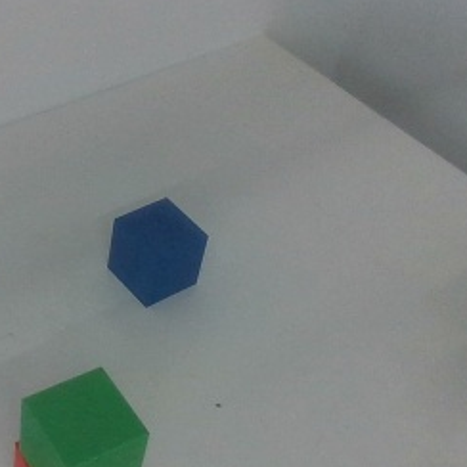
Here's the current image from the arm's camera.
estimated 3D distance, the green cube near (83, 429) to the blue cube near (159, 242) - 20.6cm
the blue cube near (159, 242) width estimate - 7.1cm
